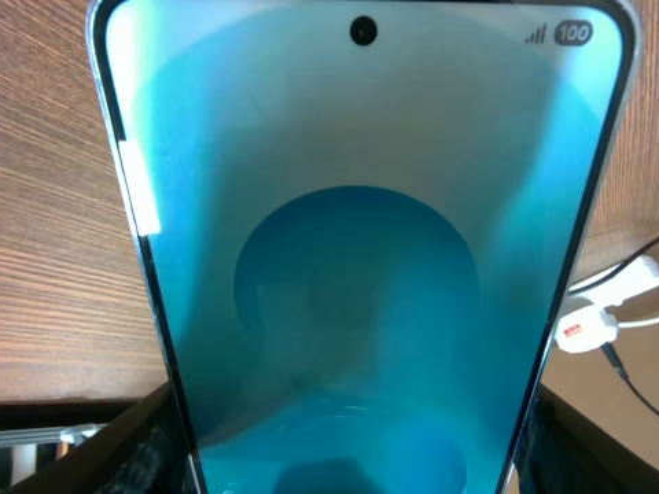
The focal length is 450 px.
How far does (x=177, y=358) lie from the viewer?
77 mm

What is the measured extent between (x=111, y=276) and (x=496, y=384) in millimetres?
184

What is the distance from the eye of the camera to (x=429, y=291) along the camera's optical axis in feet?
0.234

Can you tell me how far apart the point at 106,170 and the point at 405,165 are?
0.394ft

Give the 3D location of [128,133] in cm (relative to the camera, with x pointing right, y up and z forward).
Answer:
(-2.7, 1.5, 6.2)

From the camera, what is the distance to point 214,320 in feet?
0.243

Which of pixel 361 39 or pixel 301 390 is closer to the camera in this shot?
pixel 361 39

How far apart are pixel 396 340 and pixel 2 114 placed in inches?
4.71

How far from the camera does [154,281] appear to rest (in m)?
0.071

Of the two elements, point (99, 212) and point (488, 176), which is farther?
point (99, 212)

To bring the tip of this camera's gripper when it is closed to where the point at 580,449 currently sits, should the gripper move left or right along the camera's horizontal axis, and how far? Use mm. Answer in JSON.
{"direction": "right", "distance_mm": 35}

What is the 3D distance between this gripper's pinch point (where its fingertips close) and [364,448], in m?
0.010

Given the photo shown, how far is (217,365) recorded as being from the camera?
0.256 ft

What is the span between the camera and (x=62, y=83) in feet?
0.385

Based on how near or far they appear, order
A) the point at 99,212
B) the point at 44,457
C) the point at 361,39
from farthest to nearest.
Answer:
the point at 44,457, the point at 99,212, the point at 361,39

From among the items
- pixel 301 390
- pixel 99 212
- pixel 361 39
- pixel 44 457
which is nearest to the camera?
pixel 361 39

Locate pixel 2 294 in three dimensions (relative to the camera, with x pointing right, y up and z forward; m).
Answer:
(-0.143, -0.021, 0.202)

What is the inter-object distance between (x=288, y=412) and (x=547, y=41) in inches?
2.83

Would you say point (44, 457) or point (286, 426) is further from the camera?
point (44, 457)

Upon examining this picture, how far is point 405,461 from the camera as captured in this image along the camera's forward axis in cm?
8.8

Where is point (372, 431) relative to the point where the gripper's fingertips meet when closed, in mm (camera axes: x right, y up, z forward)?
(3, -1, -10)

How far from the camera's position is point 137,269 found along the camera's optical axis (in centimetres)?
20.9

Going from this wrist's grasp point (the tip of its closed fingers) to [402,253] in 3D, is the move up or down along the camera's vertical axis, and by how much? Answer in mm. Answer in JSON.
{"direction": "up", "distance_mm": 33}

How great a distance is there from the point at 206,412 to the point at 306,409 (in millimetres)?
18

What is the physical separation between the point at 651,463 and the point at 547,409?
0.812 metres

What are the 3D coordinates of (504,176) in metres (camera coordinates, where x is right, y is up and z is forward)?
(0.025, 0.010, 0.062)

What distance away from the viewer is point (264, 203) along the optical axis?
0.066m
